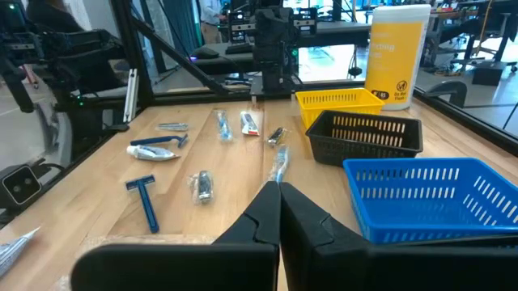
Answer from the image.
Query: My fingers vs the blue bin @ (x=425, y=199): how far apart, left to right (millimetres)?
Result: The lateral offset of the blue bin @ (x=425, y=199) from the gripper fingertips is 195 millimetres right.
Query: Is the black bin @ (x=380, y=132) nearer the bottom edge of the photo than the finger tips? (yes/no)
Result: No.
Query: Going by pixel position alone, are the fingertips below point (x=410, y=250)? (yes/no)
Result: No.
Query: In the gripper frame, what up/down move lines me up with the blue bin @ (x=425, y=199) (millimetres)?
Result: The up/down offset of the blue bin @ (x=425, y=199) from the tool axis, in the gripper's frame, is 115 millimetres down.
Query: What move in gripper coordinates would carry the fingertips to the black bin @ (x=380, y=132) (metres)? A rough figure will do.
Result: The fingertips will meet the black bin @ (x=380, y=132) after a gripper-frame move of 0.21 metres right, 0.08 metres down and 0.34 metres forward.
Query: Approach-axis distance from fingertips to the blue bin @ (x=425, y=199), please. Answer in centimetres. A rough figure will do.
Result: Depth-wise, along the approach, the blue bin @ (x=425, y=199) lies in front of the fingers by 18 centimetres.
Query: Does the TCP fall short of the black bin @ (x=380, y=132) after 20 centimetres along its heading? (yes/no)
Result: Yes
